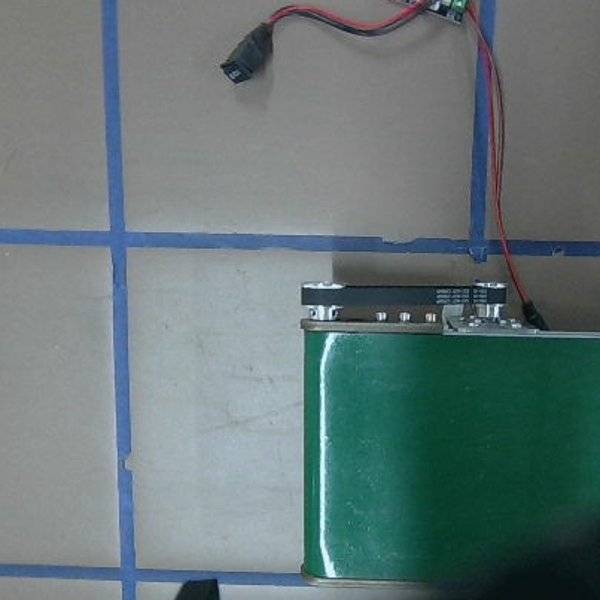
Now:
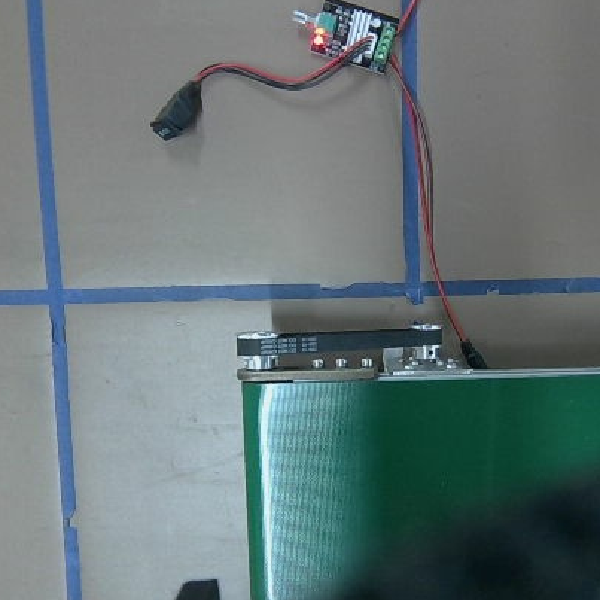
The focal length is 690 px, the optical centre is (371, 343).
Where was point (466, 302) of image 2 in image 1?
[531, 263]
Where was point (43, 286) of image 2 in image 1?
[106, 228]
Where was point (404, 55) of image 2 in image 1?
[482, 4]
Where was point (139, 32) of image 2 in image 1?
out of view
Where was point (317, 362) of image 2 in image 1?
[381, 315]
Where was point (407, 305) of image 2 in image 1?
[469, 263]
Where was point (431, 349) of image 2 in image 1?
[494, 307]
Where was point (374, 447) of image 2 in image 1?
[434, 402]
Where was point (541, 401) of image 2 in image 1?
out of view
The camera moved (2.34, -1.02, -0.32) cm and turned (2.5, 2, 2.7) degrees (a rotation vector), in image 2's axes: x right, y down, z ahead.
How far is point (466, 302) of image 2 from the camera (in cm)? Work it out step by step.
Match in image 1: (531, 263)
Lens distortion: small
Corrected for the turn = (531, 263) rotated by (-2.5, -2, -2.7) degrees = (502, 287)
Shift in x = 502 − 466 = 36 px
Pixels from centre = 502 − 371 = 131 px
Depth = (focal length × move right − pixels from centre × move ahead) / shift = (690 × 2.34 − 131 × (-0.32)) / 36 = (1614.6 − (-41.92)) / 36 = 1656.52 / 36 = 46.0 cm
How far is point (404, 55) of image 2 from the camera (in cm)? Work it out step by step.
Match in image 1: (482, 4)
Lens distortion: small
Corrected for the turn = (482, 4) rotated by (-2.5, -2, -2.7) degrees = (440, 38)
Shift in x = 440 − 404 = 36 px
Pixels from centre = 440 − 371 = 69 px
Depth = (focal length × move right − pixels from centre × move ahead) / shift = (690 × 2.34 − 69 × (-0.32)) / 36 = (1614.6 − (-22.08)) / 36 = 1636.68 / 36 = 45.5 cm
